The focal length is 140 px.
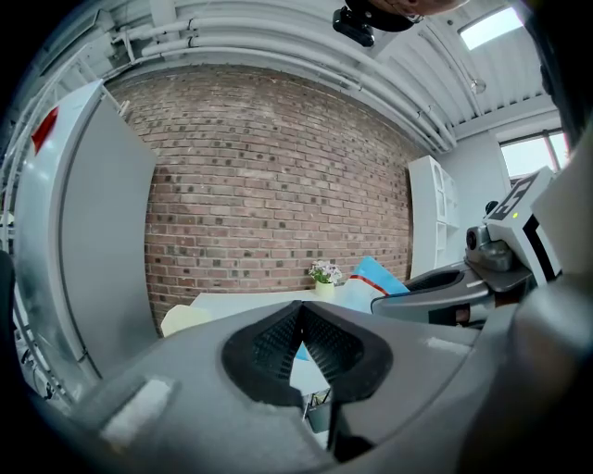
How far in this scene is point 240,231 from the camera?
734 mm

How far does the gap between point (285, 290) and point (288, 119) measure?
3.745 ft

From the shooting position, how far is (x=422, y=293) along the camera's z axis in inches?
3.43

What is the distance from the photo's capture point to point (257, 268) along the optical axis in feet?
2.508

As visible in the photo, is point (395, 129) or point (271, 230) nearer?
point (271, 230)

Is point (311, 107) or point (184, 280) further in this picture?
point (311, 107)

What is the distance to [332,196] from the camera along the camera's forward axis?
0.919m

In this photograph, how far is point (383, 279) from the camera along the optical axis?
0.406ft

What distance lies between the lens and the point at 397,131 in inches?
48.55

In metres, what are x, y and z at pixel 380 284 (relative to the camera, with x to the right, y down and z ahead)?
(0.082, 0.050, 0.123)

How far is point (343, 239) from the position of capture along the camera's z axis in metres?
0.950

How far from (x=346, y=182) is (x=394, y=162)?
75.1cm

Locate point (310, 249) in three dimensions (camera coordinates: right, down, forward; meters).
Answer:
(0.079, 0.095, 0.870)

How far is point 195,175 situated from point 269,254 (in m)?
0.616

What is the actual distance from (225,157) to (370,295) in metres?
0.905

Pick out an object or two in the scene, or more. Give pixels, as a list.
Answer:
- tall white shelf (431, 223)

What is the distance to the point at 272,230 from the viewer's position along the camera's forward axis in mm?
792

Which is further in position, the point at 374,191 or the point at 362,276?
the point at 374,191
